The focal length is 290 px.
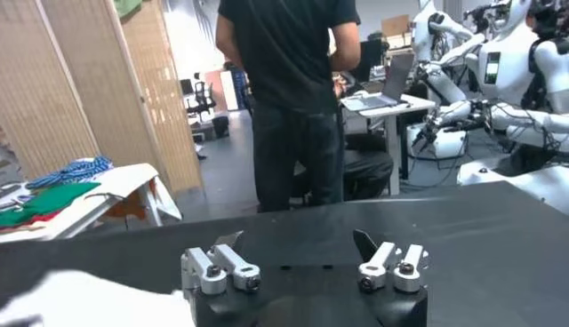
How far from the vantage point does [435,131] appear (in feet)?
6.00

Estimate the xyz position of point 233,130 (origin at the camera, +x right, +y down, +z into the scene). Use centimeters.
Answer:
(-100.4, -71.8, 555.6)

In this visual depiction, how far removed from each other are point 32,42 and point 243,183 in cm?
195.7

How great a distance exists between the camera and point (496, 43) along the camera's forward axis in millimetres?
1521

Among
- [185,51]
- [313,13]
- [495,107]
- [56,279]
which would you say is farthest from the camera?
[185,51]

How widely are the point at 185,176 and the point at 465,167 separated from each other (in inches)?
89.91

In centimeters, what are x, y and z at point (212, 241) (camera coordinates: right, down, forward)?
(-15.5, 15.5, 61.7)

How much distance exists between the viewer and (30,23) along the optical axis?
1.95m

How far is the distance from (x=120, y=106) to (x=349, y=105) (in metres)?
1.67

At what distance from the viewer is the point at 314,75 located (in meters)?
1.06

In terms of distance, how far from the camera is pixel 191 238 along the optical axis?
64.4 centimetres

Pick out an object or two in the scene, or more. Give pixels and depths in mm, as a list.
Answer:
- shirt (81, 303): 506 mm

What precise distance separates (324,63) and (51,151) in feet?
7.30

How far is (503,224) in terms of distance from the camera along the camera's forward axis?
0.50m

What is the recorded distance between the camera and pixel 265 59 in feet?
3.43

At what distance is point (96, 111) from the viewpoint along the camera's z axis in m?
2.19

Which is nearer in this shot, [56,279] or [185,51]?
[56,279]

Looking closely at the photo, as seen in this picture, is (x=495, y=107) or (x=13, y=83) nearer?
(x=495, y=107)
